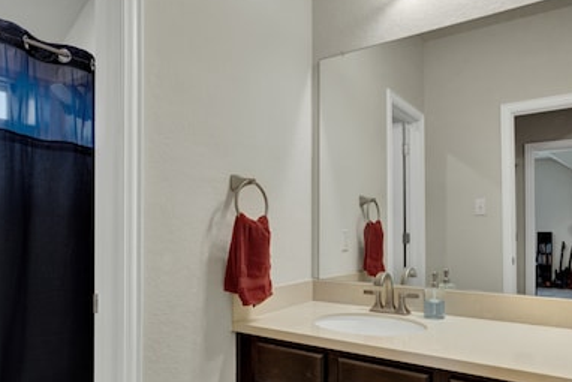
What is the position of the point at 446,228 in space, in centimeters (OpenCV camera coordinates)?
(69, 16, 168)

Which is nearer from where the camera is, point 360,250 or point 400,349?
point 400,349

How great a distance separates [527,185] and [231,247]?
115 cm

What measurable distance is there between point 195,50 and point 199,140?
31 centimetres

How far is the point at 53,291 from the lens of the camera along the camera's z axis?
2.11 meters

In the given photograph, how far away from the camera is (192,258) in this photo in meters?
1.40

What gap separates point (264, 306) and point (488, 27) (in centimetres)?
144

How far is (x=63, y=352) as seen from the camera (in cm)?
213

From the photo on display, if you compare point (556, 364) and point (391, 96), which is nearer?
point (556, 364)

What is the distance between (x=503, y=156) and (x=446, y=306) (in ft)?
2.10

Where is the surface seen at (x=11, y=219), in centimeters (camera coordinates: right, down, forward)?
(-131, 15, 200)

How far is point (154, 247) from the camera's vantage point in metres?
1.28

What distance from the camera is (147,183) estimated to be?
1275mm

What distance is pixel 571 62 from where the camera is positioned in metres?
1.45

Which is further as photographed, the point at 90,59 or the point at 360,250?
the point at 90,59

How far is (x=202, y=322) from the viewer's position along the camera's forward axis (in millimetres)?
1406

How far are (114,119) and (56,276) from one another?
1298mm

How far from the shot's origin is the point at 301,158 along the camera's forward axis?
1950mm

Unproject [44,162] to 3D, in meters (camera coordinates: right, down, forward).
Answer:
(-1.22, -0.13, 2.14)

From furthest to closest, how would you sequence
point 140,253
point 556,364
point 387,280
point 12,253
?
1. point 12,253
2. point 387,280
3. point 140,253
4. point 556,364

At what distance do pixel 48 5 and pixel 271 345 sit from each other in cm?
220

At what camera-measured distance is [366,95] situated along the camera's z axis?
196cm

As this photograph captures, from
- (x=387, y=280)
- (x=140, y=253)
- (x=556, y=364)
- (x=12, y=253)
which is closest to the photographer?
(x=556, y=364)
